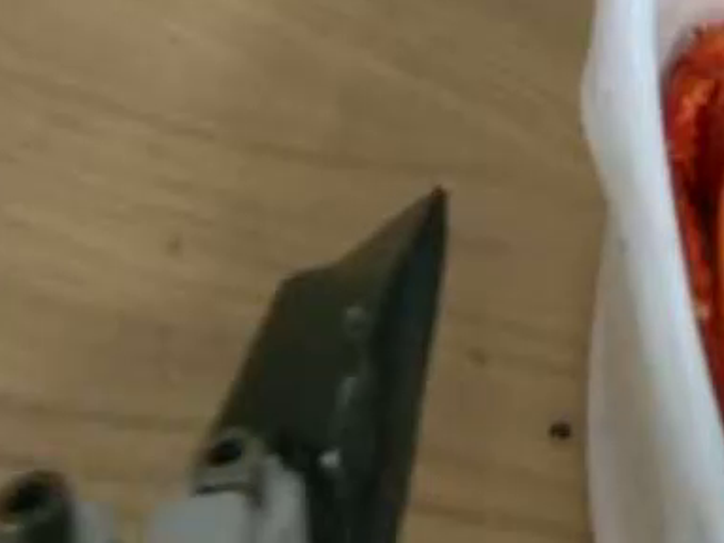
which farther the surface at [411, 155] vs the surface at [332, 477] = the surface at [411, 155]
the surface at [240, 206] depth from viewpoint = 0.189 meters
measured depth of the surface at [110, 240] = 0.184 meters
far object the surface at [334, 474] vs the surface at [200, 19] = the surface at [200, 19]
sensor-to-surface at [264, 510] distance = 0.083 meters
